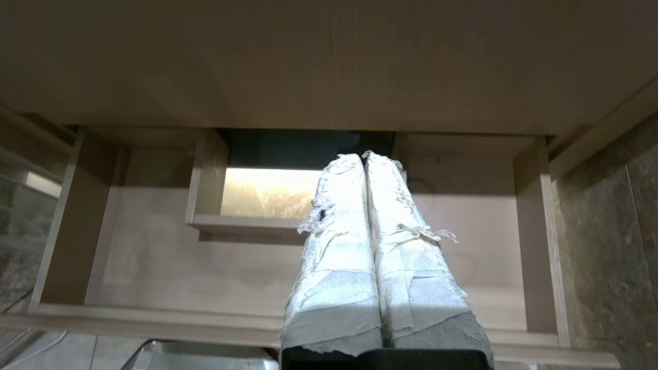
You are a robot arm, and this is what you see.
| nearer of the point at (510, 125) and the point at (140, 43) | The point at (140, 43) |
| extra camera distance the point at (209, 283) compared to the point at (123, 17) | 0.338 metres |
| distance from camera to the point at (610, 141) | 0.636 metres |
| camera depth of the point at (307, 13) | 0.391 metres |
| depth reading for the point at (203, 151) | 0.721 metres |
